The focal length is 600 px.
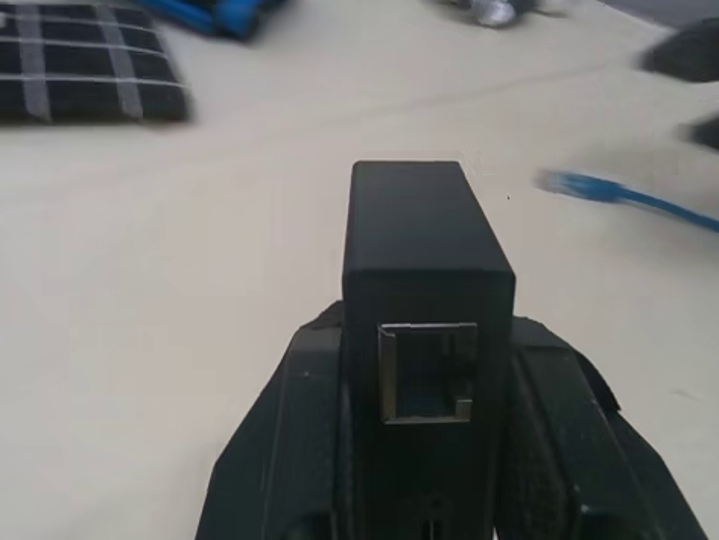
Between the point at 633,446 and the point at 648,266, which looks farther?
the point at 648,266

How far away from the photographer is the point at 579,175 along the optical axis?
320 millimetres

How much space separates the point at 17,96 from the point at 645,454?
0.963 feet

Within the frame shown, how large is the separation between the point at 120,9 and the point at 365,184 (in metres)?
0.313

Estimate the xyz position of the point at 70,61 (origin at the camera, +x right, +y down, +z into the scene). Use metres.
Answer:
(-0.142, -0.102, 0.294)

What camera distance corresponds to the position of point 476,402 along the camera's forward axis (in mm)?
71

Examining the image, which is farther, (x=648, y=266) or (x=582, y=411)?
(x=648, y=266)

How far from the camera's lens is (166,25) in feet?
1.226

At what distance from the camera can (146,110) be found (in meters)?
0.283

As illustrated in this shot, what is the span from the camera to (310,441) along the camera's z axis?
0.063m

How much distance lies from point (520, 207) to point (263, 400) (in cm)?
23.6

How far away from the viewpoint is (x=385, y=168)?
0.106 metres

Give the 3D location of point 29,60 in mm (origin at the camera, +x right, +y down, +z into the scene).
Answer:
(-159, -101, 288)

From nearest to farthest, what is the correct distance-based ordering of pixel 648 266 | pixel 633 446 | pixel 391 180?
1. pixel 633 446
2. pixel 391 180
3. pixel 648 266

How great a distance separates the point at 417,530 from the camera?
0.253 ft

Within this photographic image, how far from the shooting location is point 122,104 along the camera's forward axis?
0.924 feet

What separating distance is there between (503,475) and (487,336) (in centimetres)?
2.0

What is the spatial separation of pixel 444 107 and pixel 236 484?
0.327 metres

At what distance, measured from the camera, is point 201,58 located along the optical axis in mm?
350

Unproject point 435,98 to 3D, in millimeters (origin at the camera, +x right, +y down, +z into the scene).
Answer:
(46, -105, 367)

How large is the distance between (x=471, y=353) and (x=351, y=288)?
1.6 cm

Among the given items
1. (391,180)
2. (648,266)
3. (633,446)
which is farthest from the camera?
(648,266)
